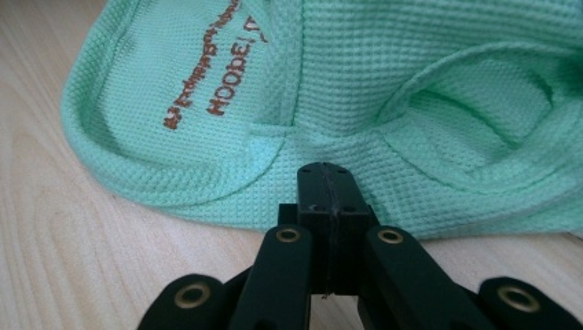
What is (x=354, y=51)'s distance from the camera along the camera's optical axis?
79 mm

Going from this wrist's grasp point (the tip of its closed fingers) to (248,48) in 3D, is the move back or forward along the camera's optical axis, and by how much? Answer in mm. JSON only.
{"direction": "forward", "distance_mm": 34}

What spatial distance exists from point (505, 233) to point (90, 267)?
0.149 m

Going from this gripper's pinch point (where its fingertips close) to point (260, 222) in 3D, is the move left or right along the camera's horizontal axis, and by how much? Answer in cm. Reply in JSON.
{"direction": "left", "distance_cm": 1.8}

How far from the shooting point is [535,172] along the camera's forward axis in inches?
3.40

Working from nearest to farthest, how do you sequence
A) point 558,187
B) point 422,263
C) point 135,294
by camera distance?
point 422,263
point 558,187
point 135,294

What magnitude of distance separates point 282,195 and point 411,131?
4.6cm

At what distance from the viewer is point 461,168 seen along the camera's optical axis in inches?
3.63

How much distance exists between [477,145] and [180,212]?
4.28 inches

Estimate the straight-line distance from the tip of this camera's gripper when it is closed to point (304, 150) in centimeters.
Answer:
1.8

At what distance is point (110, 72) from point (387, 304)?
0.162m

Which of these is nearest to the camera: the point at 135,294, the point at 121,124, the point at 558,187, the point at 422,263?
the point at 422,263

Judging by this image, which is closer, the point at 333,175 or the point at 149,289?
the point at 333,175

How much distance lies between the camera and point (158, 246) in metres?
0.114

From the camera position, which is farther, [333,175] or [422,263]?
[333,175]

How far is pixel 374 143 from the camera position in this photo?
0.095 m

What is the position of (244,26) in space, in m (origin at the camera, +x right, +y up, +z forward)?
(-0.024, 0.071, 0.153)

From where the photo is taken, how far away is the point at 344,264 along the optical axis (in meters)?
0.073

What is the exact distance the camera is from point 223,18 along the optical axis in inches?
6.16

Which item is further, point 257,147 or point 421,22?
point 257,147

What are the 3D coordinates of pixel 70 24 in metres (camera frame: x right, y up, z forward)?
(-0.124, 0.080, 0.168)

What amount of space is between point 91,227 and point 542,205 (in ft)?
0.513

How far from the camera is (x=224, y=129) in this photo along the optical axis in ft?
0.429

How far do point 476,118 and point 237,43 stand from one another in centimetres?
11.1

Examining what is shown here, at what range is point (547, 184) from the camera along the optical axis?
84 mm

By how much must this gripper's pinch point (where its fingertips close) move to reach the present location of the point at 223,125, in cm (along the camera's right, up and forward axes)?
(-3.9, 2.4, 1.9)

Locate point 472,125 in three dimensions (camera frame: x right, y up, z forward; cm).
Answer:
(6.0, 1.3, 9.8)
